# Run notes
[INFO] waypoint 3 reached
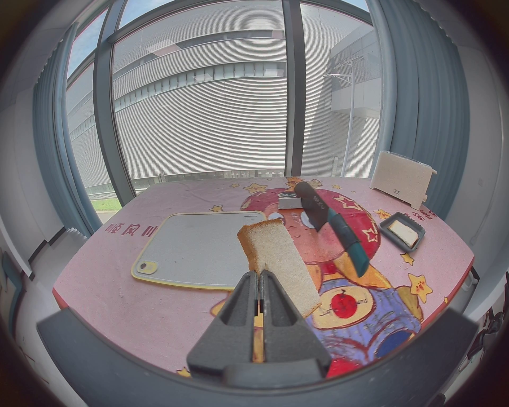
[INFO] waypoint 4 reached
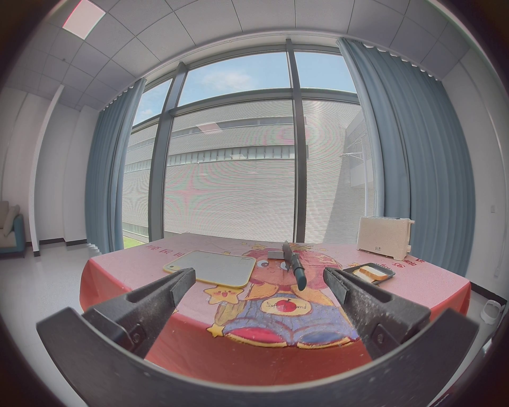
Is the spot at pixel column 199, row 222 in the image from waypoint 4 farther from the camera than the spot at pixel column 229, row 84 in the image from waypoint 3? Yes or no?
yes
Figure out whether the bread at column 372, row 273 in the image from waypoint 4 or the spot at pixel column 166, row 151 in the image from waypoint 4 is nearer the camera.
bread at column 372, row 273 in the image from waypoint 4
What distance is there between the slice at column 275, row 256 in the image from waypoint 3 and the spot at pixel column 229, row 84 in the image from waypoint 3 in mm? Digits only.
962
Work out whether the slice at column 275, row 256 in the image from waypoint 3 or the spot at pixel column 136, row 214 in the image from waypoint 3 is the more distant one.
spot at pixel column 136, row 214 in the image from waypoint 3
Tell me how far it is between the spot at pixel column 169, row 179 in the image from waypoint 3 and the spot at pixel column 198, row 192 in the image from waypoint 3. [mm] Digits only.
748
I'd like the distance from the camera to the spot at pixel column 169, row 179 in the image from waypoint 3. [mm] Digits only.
1015
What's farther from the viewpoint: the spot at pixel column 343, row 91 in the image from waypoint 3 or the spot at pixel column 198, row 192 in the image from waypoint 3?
spot at pixel column 343, row 91 in the image from waypoint 3
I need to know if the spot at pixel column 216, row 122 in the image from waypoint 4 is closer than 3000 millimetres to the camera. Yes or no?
yes
